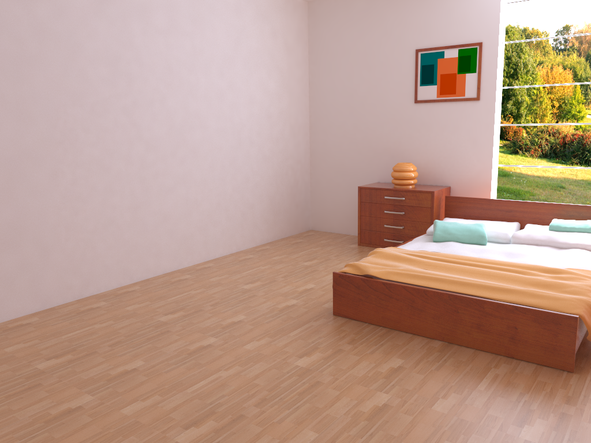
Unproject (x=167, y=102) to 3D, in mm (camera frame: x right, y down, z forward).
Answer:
(-1074, -996, 4300)

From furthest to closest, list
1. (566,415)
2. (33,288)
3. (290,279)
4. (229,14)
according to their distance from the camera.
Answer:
1. (229,14)
2. (290,279)
3. (33,288)
4. (566,415)

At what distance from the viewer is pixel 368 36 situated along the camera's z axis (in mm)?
5325

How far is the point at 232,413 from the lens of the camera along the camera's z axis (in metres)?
2.26

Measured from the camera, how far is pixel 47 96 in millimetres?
3486

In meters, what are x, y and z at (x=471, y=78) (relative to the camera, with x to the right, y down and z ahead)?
(1.64, -1.33, 4.77)

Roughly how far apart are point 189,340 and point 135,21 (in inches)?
99.3

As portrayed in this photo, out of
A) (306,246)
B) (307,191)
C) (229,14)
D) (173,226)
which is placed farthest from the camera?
(307,191)

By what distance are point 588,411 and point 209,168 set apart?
3527 mm

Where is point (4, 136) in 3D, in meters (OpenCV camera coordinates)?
(-1.87, -0.55, 3.29)

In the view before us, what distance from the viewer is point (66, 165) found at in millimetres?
3639

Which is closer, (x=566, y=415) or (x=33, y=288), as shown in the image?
(x=566, y=415)

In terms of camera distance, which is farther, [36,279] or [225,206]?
[225,206]

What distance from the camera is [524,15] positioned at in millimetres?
6222

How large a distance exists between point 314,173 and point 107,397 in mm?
4017

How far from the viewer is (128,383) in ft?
8.36

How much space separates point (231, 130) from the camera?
4.94 meters

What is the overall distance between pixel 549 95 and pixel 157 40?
4.70 metres

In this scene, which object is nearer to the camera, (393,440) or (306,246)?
(393,440)

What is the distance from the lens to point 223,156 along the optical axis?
16.0ft

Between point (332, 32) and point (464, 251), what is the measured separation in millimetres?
3048

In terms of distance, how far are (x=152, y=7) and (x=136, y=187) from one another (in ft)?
4.74

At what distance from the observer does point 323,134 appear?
5853 millimetres
